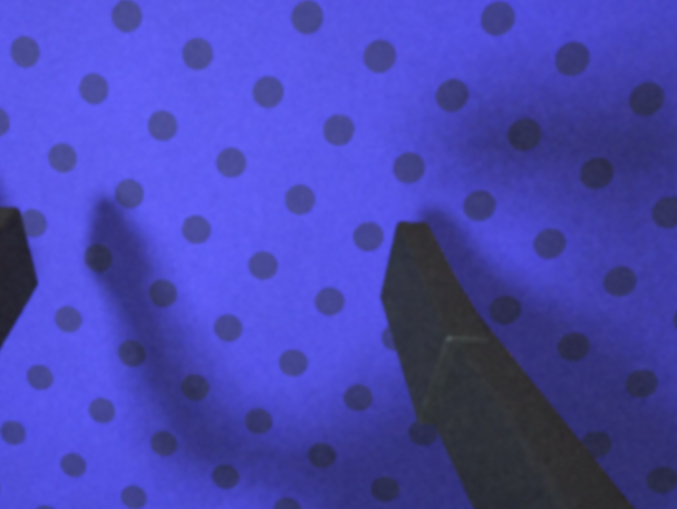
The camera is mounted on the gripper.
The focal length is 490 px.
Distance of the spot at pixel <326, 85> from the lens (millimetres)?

About 139 millimetres

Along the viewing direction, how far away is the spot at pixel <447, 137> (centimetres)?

About 14.7 centimetres

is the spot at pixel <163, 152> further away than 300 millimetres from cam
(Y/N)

N

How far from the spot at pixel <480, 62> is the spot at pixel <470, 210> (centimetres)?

About 4.2 centimetres

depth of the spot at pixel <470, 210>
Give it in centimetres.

About 15.4 centimetres

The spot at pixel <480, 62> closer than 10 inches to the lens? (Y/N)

Y

